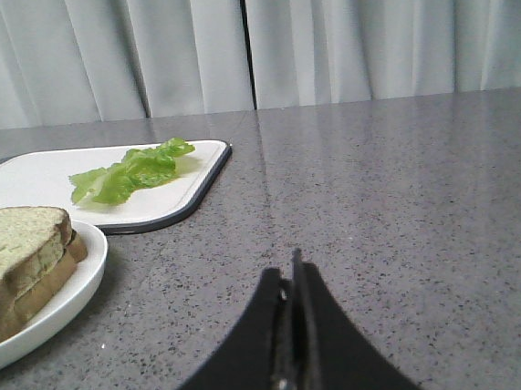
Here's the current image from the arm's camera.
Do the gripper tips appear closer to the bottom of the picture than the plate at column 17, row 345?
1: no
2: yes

1

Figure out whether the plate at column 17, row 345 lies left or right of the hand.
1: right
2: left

2

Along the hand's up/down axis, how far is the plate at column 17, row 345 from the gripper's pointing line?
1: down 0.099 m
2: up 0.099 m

1

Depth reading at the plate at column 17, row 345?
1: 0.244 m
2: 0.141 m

1

